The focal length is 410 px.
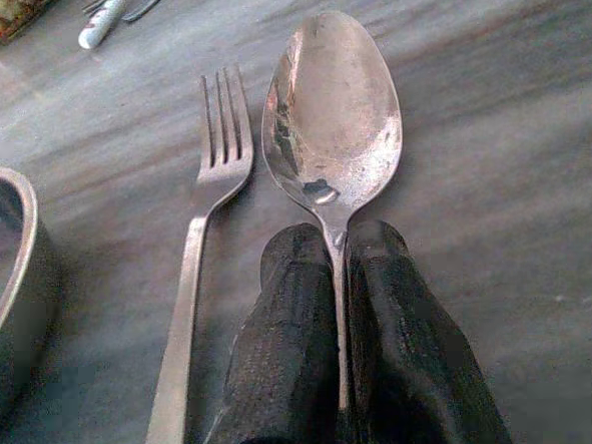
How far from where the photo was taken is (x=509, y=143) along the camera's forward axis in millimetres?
103

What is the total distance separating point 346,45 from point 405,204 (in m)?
0.05

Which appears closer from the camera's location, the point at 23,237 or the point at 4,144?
the point at 23,237

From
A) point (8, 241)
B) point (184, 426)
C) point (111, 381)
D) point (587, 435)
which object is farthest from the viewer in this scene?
point (8, 241)

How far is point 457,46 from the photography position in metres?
0.13

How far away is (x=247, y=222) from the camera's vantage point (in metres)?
0.12

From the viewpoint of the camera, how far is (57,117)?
236 mm

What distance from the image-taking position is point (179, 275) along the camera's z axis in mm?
124

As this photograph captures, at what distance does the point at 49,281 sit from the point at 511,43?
0.539 ft

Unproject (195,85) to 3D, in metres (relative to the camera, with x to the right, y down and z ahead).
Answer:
(-0.046, -0.063, 0.187)

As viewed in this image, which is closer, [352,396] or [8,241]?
[352,396]

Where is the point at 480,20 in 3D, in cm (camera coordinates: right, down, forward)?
(6.1, -6.7, 13.2)

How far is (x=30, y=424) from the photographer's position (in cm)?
11.7

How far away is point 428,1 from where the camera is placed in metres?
0.15

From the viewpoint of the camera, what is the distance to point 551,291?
8.1 cm

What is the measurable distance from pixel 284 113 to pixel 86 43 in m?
0.22

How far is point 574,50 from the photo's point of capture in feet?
0.36

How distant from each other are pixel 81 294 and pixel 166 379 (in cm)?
5.8

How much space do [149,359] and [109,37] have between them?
0.25 meters

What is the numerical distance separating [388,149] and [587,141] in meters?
0.05

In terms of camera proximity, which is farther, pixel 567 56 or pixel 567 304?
pixel 567 56

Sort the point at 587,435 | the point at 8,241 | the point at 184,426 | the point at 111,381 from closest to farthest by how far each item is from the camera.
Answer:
the point at 587,435 < the point at 184,426 < the point at 111,381 < the point at 8,241

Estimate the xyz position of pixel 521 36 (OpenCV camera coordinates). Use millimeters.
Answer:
(68, -56, 121)
